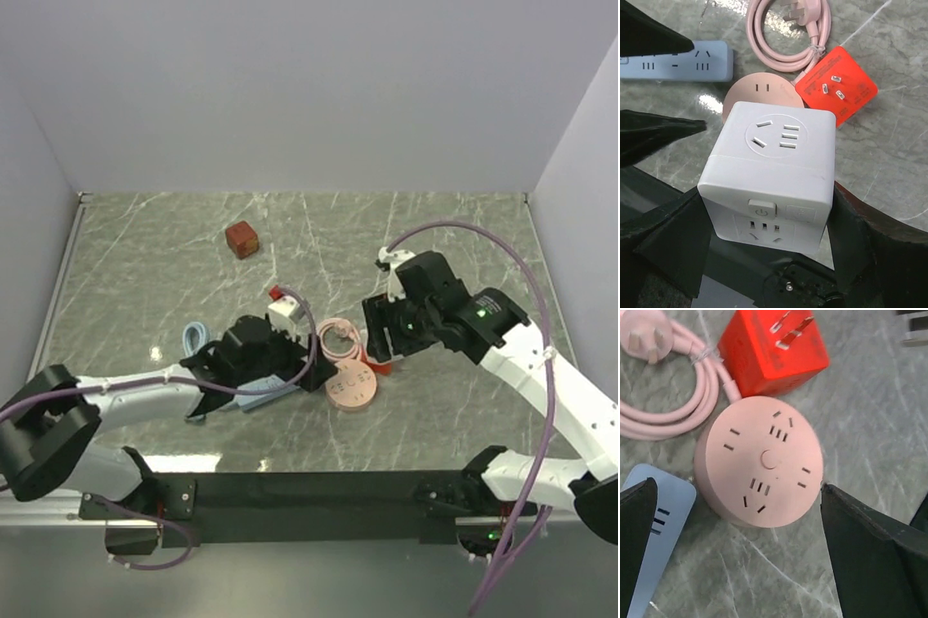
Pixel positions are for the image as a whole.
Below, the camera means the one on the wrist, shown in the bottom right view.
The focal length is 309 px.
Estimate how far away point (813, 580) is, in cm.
26.1
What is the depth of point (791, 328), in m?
0.224
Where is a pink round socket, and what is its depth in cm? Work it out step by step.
Pixel: (759, 459)
Edge pixels: (759, 396), (759, 527)
Apparent size = 527 - 396 = 131 px
Actual size ~ 9.7 cm
Distance = focal length * actual size / apparent size = 309 * 9.7 / 131 = 22.9 cm
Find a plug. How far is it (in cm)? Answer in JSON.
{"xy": [774, 344], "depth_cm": 21.6}
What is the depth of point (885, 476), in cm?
32.2
